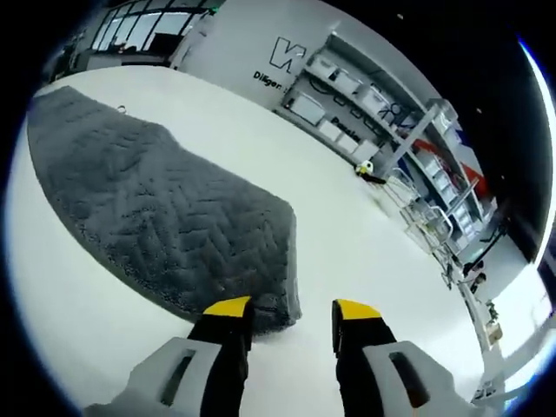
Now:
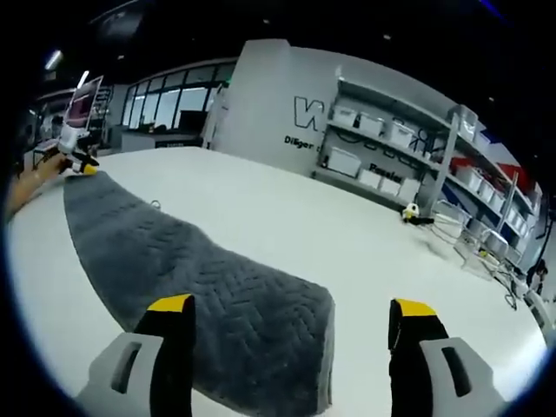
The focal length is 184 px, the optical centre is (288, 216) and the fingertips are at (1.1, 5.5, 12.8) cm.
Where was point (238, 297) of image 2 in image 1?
[205, 196]
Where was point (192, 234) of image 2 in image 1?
[159, 133]
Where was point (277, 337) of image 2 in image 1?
[244, 241]
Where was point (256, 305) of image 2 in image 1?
[223, 207]
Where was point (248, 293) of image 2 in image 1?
[214, 194]
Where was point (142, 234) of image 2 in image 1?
[107, 134]
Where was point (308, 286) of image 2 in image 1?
[271, 197]
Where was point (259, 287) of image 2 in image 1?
[226, 190]
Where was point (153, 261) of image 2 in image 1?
[116, 158]
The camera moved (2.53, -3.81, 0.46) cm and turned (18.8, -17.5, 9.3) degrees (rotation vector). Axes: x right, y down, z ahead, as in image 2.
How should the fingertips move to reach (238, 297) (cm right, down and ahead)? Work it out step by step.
In image 1: (205, 196)
Lens distortion: too large to triangulate
Depth by eye ≈ 17.4 cm
Right of the camera ≈ -5.2 cm
Down from the camera ≈ 8.5 cm
Offset = (right, down, depth) - fingertips = (-5.2, 8.5, 17.4) - (1.1, 5.5, 12.8) = (-6.3, 3.0, 4.6) cm
Between the fingers? no
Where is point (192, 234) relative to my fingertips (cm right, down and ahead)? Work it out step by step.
In image 1: (159, 133)
Lens distortion: too large to triangulate
Depth by eye ≈ 22.8 cm
Right of the camera ≈ -13.2 cm
Down from the camera ≈ 2.4 cm
Offset = (right, down, depth) - fingertips = (-13.2, 2.4, 22.8) - (1.1, 5.5, 12.8) = (-14.3, -3.1, 10.0) cm
Between the fingers? no
